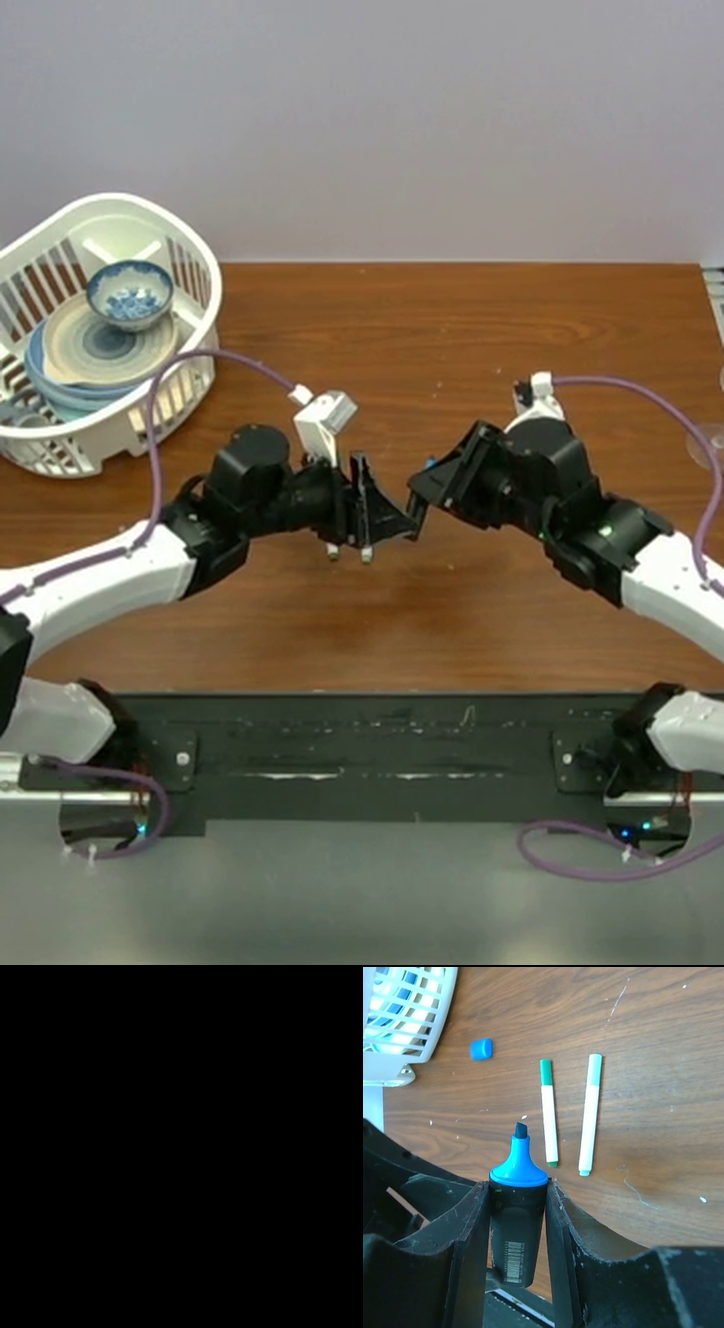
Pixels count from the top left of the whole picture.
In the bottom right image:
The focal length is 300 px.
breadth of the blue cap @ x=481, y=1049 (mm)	34
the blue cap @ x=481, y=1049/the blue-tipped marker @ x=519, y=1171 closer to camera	blue-tipped marker
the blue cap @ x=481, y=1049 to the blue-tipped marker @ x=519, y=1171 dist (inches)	12
